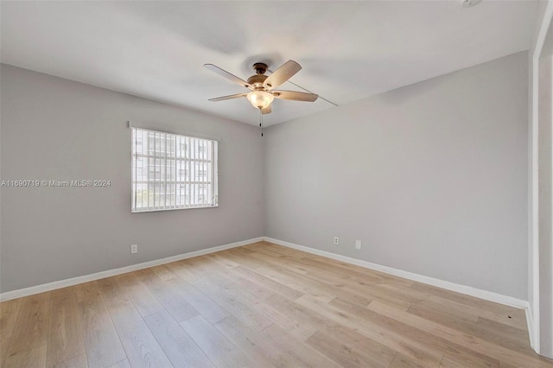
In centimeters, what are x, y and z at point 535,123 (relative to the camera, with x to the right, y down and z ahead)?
(202, -47, 171)

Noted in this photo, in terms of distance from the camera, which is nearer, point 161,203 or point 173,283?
point 173,283

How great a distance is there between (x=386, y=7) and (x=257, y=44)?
3.59 ft

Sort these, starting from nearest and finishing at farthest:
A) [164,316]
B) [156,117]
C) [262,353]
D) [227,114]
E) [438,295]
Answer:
[262,353], [164,316], [438,295], [156,117], [227,114]

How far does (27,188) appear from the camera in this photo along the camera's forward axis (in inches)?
99.0

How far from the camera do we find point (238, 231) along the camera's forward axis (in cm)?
455

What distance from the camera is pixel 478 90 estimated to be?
2.43m

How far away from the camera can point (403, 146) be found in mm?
3014

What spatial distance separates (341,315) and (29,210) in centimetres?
361

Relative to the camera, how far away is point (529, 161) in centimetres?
210

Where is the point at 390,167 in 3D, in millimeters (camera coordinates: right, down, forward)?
(1625, -239, 3123)

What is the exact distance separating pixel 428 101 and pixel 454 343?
2.58 m

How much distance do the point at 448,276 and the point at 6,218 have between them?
5.05 metres

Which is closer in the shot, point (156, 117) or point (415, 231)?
point (415, 231)

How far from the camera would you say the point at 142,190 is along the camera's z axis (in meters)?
3.36

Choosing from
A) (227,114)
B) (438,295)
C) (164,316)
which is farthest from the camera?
(227,114)

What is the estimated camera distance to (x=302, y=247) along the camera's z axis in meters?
4.23

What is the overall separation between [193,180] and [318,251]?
8.51 feet

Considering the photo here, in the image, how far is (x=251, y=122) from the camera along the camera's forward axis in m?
4.62

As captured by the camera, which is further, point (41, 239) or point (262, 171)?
point (262, 171)

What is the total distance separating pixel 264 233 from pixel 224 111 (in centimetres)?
274

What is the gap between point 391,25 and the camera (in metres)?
1.84

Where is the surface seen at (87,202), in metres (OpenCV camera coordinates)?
(-2.47, 0.24, 2.88)
